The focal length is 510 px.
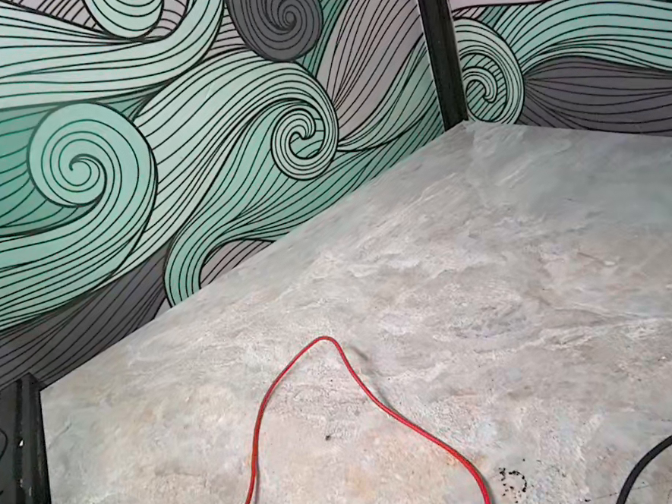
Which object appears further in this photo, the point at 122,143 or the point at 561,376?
the point at 122,143

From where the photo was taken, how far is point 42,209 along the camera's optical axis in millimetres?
615

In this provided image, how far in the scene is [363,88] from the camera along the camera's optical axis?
805mm

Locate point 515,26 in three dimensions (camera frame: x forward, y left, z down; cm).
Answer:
(73.3, -23.8, -27.7)

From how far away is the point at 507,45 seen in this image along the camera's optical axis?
2.486 ft

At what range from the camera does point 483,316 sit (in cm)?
45.0

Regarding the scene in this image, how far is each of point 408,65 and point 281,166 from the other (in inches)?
10.02

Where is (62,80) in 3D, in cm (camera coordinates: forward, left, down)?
(59.9, 31.8, -18.4)

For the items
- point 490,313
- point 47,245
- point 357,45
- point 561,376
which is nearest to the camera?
point 561,376

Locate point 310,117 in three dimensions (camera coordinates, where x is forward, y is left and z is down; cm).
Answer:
(77.0, 3.9, -18.0)

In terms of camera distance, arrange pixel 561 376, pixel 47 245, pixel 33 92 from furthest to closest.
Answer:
1. pixel 47 245
2. pixel 33 92
3. pixel 561 376

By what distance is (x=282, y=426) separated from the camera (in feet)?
1.366

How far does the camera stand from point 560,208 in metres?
0.547

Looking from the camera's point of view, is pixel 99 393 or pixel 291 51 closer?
pixel 99 393

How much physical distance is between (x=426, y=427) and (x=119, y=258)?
0.482m

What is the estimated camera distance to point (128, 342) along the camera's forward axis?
0.625 meters

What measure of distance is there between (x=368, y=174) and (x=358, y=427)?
0.520 m

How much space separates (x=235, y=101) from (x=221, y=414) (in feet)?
1.366

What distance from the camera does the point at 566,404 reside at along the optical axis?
13.68 inches

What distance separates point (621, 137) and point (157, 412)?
591 mm

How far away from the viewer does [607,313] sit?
405 millimetres

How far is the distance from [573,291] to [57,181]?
1.891ft

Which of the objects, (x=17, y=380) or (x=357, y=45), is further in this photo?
(x=357, y=45)
